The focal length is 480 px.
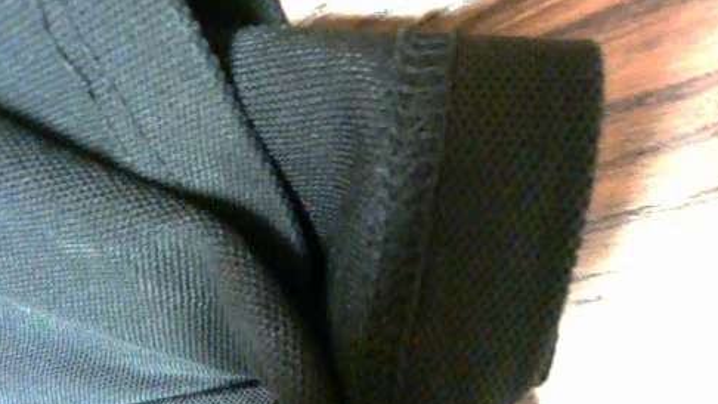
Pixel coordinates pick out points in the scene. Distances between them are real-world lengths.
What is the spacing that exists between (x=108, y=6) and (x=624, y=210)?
0.081 m

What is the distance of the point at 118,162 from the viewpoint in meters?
0.083

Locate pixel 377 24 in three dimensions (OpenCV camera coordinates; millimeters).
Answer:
(3, -25, 68)

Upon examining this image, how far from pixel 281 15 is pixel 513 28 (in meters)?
0.032

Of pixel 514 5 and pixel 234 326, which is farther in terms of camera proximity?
pixel 234 326

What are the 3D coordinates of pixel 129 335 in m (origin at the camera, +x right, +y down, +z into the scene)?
(-0.046, 0.027, 0.094)

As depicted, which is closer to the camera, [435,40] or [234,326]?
[435,40]

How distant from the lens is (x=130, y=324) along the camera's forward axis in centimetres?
9.2

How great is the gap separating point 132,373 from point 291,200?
5.9cm

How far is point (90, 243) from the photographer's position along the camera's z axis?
8.5 cm

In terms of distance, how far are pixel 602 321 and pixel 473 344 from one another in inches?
1.10

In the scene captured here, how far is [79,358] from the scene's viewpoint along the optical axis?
10.4 centimetres

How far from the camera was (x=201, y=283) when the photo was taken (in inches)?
3.42

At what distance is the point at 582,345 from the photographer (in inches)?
3.26

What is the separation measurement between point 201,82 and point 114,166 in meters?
0.026

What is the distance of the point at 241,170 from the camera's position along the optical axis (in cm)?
7.8

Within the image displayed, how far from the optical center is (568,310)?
0.265 feet

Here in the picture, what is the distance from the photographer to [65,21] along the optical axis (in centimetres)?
7.2

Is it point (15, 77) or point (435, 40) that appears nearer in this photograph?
point (435, 40)

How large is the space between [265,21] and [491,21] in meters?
0.032

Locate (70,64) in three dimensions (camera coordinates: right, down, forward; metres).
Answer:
(-0.046, -0.022, 0.075)
